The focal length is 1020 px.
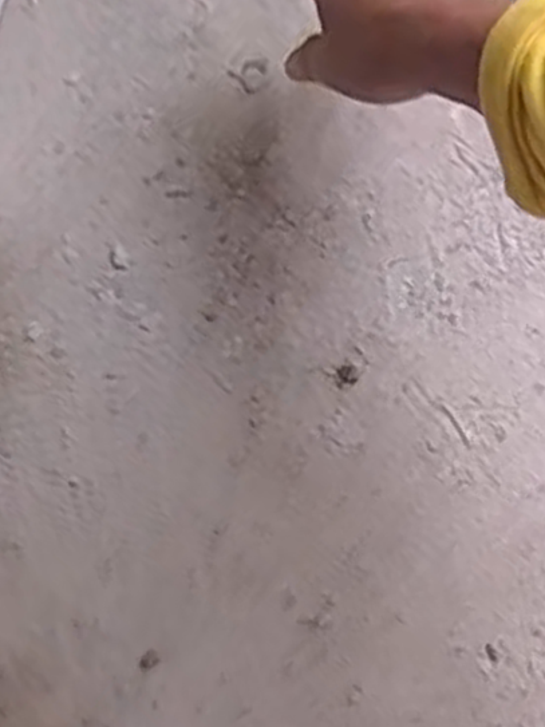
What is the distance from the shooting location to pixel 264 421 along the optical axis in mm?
580

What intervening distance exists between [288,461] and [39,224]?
0.21 metres

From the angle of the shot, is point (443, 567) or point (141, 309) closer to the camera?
point (443, 567)

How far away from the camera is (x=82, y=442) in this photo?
0.58 metres

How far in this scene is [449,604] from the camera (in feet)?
1.76

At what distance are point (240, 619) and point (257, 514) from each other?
0.189ft

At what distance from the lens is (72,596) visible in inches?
21.88

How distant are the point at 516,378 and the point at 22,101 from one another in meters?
0.35

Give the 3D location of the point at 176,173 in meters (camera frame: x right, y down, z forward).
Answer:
(-0.057, -0.113, 0.639)

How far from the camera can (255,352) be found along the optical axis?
59.8cm

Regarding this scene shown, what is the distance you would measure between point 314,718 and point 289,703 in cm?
1.5

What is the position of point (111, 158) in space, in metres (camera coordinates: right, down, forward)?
(-0.096, -0.122, 0.646)

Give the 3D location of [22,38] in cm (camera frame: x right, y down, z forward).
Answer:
(-15.5, -20.2, 68.2)

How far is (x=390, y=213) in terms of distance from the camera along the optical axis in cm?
62.8

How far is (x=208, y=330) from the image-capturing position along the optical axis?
0.60m

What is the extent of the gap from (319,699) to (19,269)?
0.30 metres

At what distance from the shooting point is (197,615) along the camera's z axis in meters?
0.55

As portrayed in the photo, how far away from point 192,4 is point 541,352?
319 mm

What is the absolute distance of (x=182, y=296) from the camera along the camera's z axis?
61.1 cm
